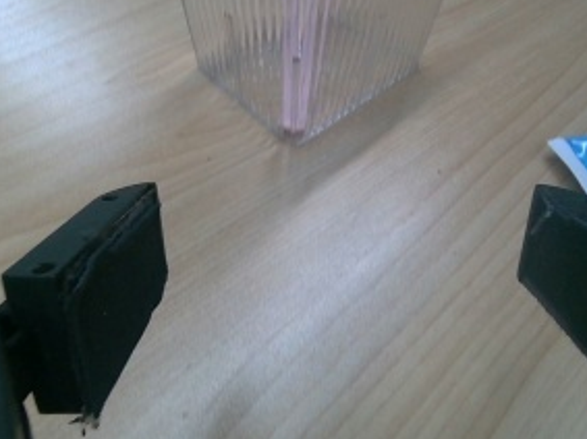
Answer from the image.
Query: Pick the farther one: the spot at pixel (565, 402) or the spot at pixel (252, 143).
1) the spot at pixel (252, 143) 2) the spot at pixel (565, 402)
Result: 1)
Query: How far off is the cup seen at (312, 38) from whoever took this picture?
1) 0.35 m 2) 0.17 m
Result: 2)
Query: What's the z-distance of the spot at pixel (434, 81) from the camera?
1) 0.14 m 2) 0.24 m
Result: 2)
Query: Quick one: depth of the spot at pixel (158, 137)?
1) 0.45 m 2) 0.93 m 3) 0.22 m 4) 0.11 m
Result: 3)
